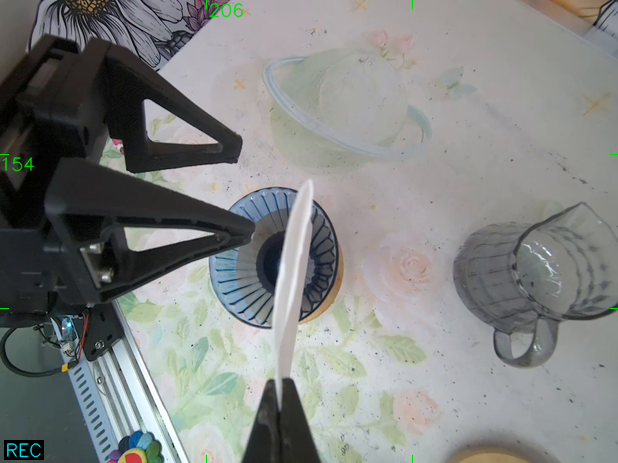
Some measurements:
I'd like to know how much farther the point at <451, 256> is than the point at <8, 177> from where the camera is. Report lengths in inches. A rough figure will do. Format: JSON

{"answer_in": 10}

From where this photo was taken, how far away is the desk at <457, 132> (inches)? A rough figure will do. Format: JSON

{"answer_in": 14}

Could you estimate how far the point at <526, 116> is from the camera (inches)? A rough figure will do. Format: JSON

{"answer_in": 14}

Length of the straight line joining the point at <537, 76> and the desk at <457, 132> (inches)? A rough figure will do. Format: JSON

{"answer_in": 4}

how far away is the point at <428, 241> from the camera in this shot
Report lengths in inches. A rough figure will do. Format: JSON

{"answer_in": 13}

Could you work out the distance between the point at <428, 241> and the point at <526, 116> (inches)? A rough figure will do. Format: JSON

{"answer_in": 7}

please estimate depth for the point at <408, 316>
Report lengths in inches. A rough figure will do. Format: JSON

{"answer_in": 13}

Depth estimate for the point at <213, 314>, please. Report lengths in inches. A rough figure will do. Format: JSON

{"answer_in": 14}

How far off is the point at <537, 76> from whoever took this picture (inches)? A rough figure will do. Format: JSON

{"answer_in": 15}

